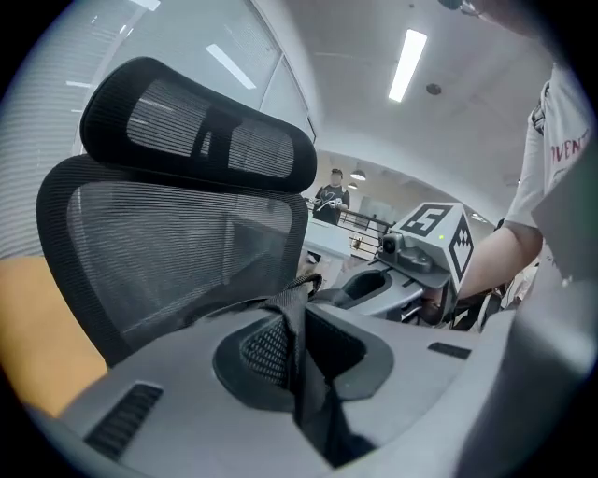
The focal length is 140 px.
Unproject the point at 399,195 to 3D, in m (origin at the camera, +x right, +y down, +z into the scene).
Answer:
(3.001, -1.234, 3.610)

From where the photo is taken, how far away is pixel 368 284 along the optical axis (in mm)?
158

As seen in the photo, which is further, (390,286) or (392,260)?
(392,260)

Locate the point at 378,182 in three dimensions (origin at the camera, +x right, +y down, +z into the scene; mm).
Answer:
(2369, -1614, 3710)

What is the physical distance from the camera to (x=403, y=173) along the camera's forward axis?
7.883 feet

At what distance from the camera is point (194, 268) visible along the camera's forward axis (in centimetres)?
21.4

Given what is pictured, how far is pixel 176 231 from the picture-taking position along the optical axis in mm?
186

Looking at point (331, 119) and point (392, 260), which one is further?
point (331, 119)

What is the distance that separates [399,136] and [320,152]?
1.761 meters

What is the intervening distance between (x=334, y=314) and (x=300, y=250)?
0.317 m

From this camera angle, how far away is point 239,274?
0.915ft

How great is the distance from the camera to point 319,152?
299.4 centimetres

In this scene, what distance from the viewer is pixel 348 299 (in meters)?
0.138

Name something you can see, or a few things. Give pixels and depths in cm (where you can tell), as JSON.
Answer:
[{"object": "bag", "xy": [292, 329]}, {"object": "person", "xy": [331, 195], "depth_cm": 192.2}]

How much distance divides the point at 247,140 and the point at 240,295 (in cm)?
30.9

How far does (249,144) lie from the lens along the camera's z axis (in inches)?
8.35

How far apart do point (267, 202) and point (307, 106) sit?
2.274 metres

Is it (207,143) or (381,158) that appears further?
(381,158)
